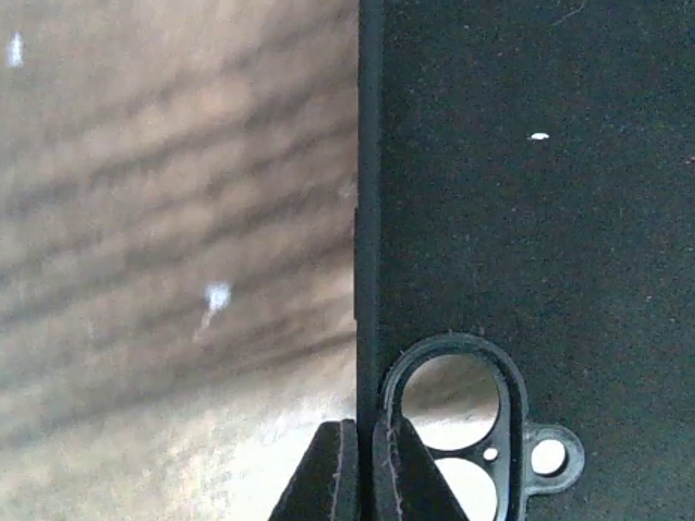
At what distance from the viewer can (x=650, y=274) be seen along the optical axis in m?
0.123

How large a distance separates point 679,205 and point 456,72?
0.182 ft

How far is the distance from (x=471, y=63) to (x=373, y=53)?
2.0 cm

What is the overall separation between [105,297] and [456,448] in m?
0.079

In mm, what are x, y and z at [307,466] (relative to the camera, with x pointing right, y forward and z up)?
(-5, 75, -26)

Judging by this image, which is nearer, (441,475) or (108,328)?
(441,475)

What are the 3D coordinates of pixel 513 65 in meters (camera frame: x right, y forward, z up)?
(0.033, 0.114, 0.039)

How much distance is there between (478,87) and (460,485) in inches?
3.29

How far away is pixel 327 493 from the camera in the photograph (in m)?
0.068

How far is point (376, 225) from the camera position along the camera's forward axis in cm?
11.6

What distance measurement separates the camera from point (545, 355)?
0.408 feet

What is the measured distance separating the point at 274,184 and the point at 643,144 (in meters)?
0.076

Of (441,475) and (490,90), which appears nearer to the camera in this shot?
(441,475)

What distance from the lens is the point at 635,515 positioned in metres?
0.132

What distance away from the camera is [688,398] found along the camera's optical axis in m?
0.128

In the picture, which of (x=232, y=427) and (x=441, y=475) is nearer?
(x=441, y=475)

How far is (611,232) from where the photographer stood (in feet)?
0.397

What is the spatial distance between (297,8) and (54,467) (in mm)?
103

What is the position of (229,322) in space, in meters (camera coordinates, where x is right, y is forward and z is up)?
(-0.023, 0.119, -0.012)

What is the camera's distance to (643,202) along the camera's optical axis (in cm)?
12.0

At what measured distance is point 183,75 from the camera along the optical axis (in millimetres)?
108
